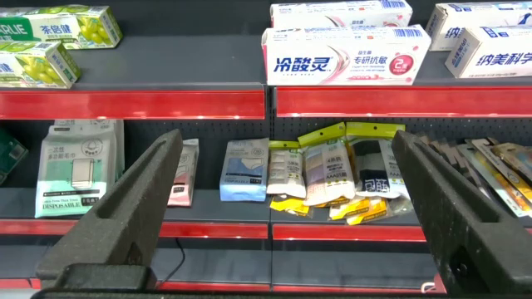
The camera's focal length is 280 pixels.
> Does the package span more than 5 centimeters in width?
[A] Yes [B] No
[A]
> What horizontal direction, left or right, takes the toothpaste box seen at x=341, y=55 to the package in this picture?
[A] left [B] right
[A]
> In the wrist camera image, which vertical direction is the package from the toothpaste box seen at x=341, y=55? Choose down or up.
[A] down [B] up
[A]
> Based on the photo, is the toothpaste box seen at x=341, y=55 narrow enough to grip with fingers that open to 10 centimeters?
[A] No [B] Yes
[B]
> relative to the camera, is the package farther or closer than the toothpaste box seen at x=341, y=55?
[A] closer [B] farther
[B]
